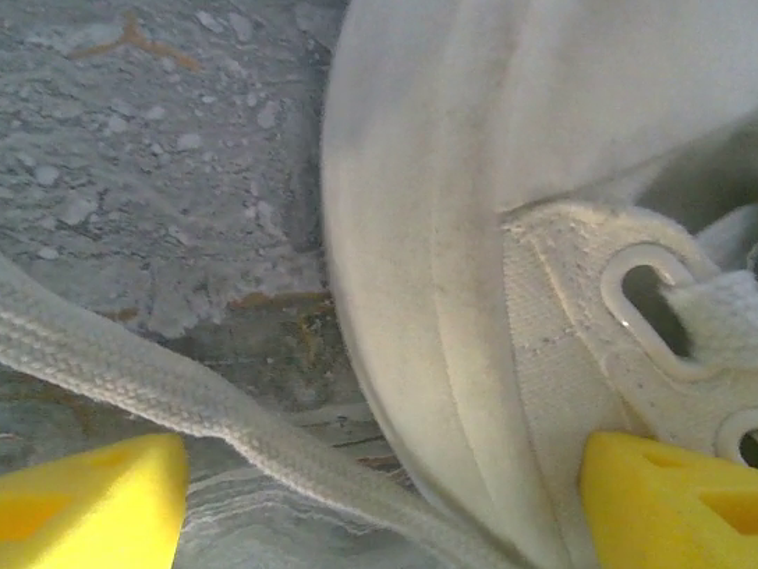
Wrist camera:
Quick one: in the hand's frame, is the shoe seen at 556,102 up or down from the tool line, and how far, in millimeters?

It's 58 mm up in the gripper's frame.

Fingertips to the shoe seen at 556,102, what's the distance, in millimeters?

Something like 64 mm.

